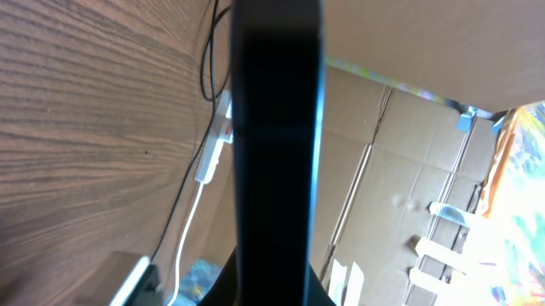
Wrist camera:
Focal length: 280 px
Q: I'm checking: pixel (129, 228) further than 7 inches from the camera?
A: yes
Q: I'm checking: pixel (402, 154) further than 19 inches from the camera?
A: yes
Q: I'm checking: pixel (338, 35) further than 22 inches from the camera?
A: yes
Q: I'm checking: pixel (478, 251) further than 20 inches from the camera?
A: yes
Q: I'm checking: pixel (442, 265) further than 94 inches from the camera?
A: no
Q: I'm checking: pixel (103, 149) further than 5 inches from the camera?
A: yes
